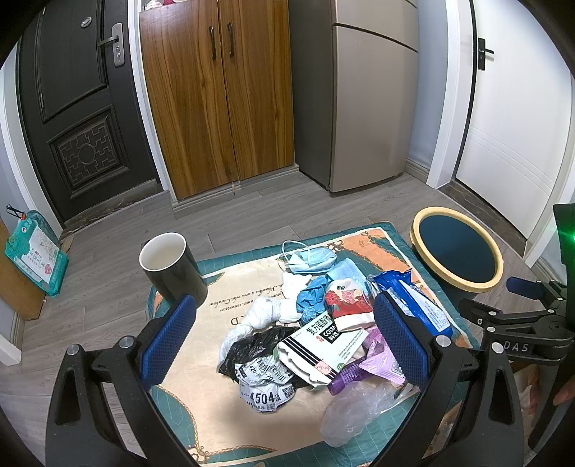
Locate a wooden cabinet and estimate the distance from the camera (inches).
(216,93), 27.3 in

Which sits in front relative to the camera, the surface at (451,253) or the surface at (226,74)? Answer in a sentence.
It looks like the surface at (451,253) is nearer.

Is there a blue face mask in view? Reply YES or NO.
YES

